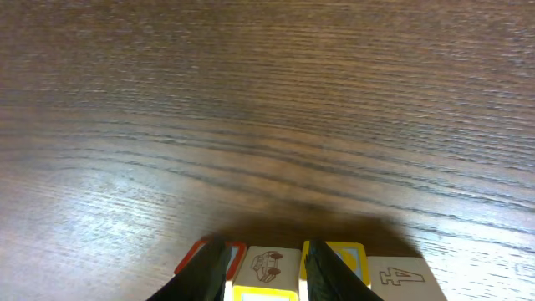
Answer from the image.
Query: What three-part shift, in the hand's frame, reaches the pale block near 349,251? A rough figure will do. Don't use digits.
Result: Right four centimetres; down three centimetres; forward two centimetres.
